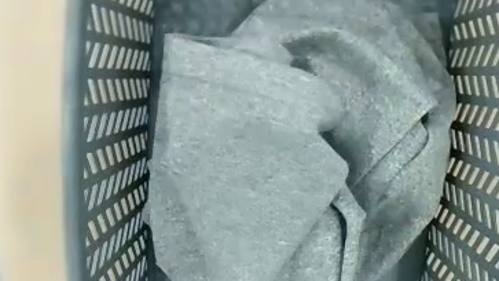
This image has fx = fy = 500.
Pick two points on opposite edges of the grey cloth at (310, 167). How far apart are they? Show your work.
Real size ~ 16.3 cm
Edge pixels: (154, 145), (440, 186)
Apparent size = sqrt((440 - 154)**2 + (186 - 145)**2) = 289 px
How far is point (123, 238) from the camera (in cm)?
28.9
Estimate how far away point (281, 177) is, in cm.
24.7
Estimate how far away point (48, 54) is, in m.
0.322
